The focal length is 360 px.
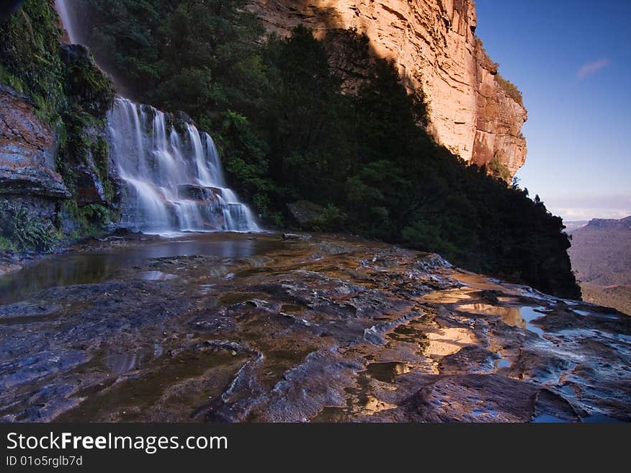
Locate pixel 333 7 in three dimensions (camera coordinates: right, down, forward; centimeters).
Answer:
(145, -1876, 2919)

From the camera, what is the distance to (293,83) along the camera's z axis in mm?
17594

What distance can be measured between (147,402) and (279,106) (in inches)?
696

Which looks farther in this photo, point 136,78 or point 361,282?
point 136,78

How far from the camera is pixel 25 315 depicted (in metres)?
3.33

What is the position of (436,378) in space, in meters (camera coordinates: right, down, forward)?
(0.87, 1.01, 2.55)

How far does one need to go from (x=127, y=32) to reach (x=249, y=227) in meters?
13.2

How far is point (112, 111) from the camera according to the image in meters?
12.9

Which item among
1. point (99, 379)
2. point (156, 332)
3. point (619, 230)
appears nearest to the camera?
point (99, 379)

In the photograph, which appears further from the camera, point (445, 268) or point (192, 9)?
point (192, 9)

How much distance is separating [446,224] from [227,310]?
544 inches

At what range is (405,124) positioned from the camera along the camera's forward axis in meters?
20.4

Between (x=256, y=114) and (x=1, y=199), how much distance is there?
1396 cm

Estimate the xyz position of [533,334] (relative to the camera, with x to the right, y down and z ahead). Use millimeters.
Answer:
(2334, 1049, 3816)

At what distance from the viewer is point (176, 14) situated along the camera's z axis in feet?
61.7

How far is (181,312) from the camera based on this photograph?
11.9 ft

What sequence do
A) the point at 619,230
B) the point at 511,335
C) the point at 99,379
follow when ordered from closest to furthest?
1. the point at 99,379
2. the point at 511,335
3. the point at 619,230

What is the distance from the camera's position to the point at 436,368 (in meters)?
2.81

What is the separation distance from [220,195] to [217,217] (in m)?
1.34

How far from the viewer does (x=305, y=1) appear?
30094mm

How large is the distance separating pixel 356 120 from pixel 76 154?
13.6 meters
